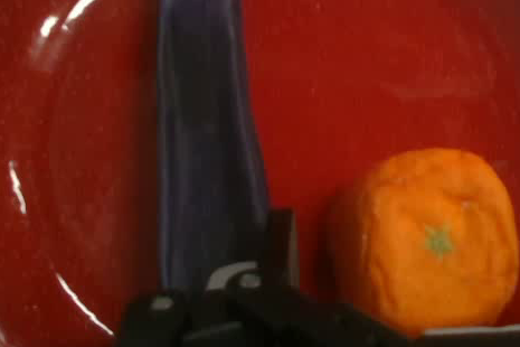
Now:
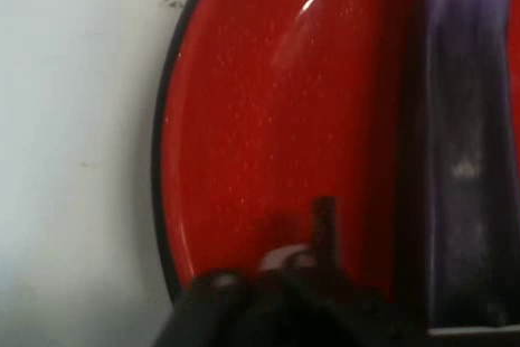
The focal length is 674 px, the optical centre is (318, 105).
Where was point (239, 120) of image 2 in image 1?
[5, 124]
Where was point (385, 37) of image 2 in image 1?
[149, 32]
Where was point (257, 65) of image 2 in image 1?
[20, 72]
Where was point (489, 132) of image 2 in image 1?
[219, 96]
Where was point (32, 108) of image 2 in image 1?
out of view
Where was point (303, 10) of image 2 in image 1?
[68, 18]
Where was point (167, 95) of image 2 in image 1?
out of view
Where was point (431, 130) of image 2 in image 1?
[165, 102]
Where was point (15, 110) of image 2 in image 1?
out of view
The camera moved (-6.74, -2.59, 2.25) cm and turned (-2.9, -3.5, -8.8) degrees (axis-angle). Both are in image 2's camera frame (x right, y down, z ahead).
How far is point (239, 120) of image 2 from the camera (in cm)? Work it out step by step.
Match in image 1: (5, 124)
Lens distortion: small
Corrected for the turn = (5, 124) rotated by (2.9, 3.5, 8.8) degrees = (56, 46)
Shift in x = 56 - 239 = -183 px
Pixels from centre = 56 - 318 = -262 px
Depth = (focal length × move right - pixels from centre × move ahead) / shift = (674 × (-6.74) - (-262) × 2.25) / (-183) = (-4542.76 - (-589.5)) / (-183) = -3953.26 / (-183) = 21.6 cm
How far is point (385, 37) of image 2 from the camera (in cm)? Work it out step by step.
Match in image 1: (149, 32)
Lens distortion: small
Corrected for the turn = (149, 32) rotated by (2.9, 3.5, 8.8) degrees = (207, -23)
Shift in x = 207 - 385 = -178 px
Pixels from centre = 207 - 318 = -111 px
Depth = (focal length × move right - pixels from centre × move ahead) / shift = (674 × (-6.74) - (-111) × 2.25) / (-178) = (-4542.76 - (-249.75)) / (-178) = -4293.01 / (-178) = 24.1 cm
